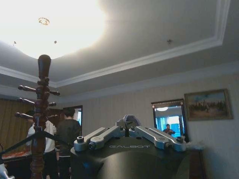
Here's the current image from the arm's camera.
For this image, determine the depth of the surface at x=101, y=9. 1.74 m
Of the surface at x=105, y=49 and the surface at x=118, y=11, which is a longer way from the camera? the surface at x=105, y=49
How far from the camera would you say the surface at x=225, y=164 is? 2.77 m
Which is closer to where the photo was taken from, the surface at x=133, y=84 or the surface at x=186, y=132? the surface at x=186, y=132
Checking: how far is the surface at x=105, y=49 from the surface at x=225, y=164? 3.08 m
At what distance from the camera does the surface at x=137, y=82 appear? 4.07 m
The surface at x=133, y=84 to the surface at x=118, y=11, how far? 2.50 m
Distance of the surface at x=101, y=9 relative to the surface at x=137, y=82? 2.54 m
